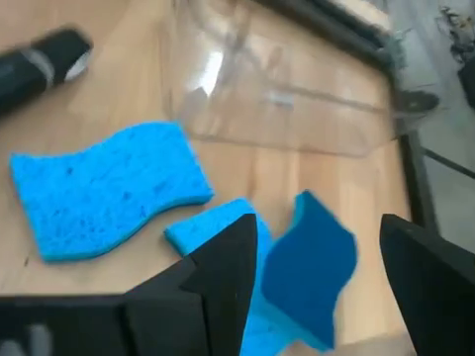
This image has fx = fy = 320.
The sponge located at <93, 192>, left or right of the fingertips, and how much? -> left by 13.1 centimetres
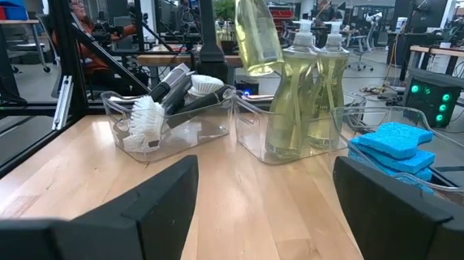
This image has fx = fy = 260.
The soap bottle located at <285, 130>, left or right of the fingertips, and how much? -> right by 7.0 centimetres
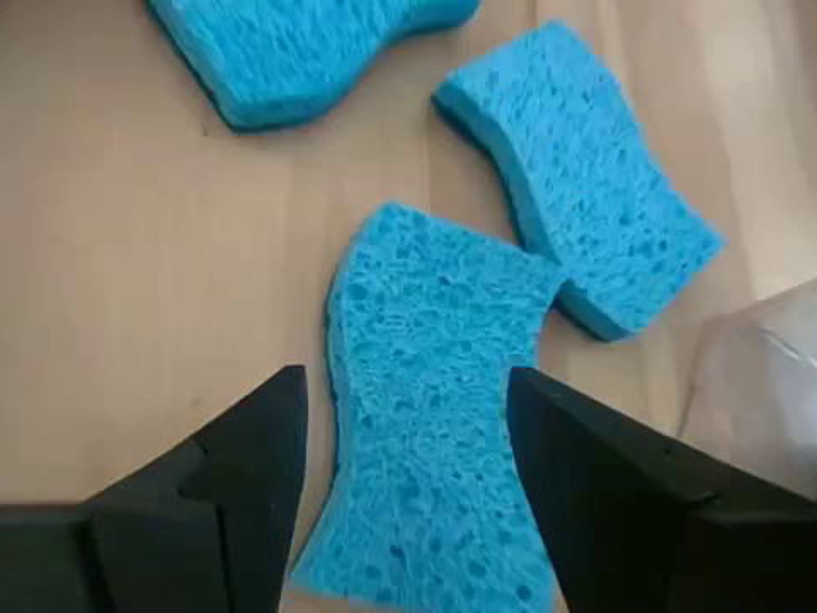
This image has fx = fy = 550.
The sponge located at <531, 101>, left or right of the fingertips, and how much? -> right by 5.3 centimetres
